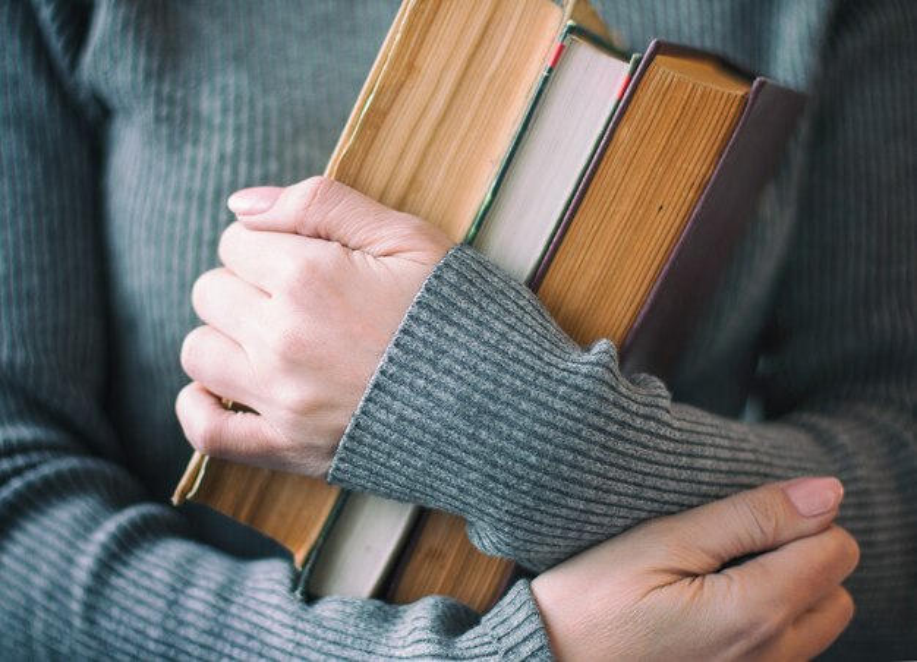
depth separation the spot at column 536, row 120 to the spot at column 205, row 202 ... 6.8 cm
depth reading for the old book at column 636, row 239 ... 40.5 cm
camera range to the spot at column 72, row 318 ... 46.9 cm
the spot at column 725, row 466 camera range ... 42.5 cm
